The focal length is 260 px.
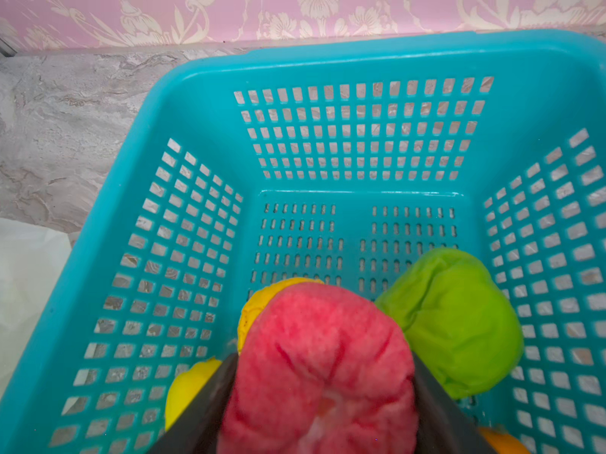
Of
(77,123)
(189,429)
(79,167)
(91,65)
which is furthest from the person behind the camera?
(91,65)

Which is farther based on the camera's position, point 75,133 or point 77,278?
point 75,133

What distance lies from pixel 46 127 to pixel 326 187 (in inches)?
15.72

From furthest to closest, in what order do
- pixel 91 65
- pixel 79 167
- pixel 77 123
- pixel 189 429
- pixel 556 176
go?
pixel 91 65, pixel 77 123, pixel 79 167, pixel 556 176, pixel 189 429

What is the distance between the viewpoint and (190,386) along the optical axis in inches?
5.82

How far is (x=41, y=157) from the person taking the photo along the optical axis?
34.3cm

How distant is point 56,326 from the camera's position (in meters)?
0.121

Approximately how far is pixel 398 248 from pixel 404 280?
0.063 meters

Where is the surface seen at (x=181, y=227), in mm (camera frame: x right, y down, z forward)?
(-80, 0, 177)

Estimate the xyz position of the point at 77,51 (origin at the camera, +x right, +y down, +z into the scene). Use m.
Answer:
(-0.357, -0.264, 0.429)

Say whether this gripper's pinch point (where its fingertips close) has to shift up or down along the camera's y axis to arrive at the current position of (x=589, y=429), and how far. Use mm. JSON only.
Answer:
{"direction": "down", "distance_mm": 34}

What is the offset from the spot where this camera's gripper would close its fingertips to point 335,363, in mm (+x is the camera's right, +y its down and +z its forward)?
(4, -12, -23)

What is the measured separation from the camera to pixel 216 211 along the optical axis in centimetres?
20.5

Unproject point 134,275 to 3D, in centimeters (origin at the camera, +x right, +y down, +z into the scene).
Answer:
(-9.3, 2.5, 14.9)

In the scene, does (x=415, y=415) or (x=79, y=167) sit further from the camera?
(x=79, y=167)

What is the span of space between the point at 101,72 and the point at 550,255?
1.808 feet

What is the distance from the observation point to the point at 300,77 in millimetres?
160

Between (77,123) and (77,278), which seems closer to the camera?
(77,278)

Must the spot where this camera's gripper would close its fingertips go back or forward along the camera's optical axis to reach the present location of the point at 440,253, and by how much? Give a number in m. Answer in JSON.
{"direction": "forward", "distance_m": 0.045}

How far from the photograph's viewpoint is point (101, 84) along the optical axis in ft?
1.247

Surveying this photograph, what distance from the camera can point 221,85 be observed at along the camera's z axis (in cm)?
17.4

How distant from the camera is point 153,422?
15.6 centimetres

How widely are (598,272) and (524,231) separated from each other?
0.154 ft

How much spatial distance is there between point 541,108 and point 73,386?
274 mm

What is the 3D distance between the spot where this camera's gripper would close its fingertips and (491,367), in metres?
0.085

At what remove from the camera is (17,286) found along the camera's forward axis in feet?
0.627

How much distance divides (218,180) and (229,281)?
78mm
